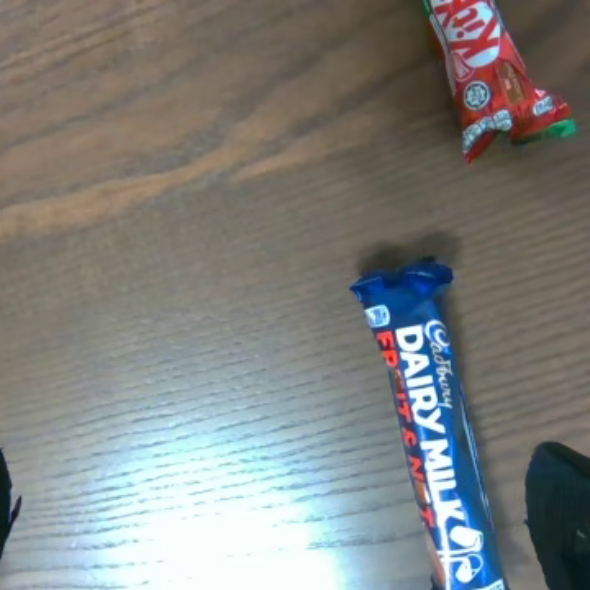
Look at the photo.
Q1. From the tips of the fingers, how far is it to the blue chocolate bar?
A1. Approximately 12.0 centimetres.

